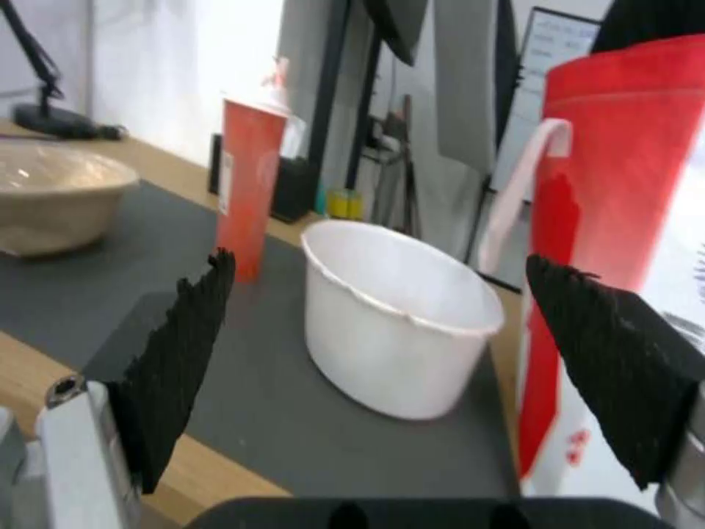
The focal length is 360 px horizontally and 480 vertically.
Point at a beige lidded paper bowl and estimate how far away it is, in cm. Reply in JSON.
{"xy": [55, 194], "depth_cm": 36.1}
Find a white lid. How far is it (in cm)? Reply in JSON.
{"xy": [266, 98], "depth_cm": 42.0}
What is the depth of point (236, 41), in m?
0.87
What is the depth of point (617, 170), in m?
0.25
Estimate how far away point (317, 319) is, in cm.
35.9
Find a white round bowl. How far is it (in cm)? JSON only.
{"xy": [396, 324], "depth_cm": 31.0}
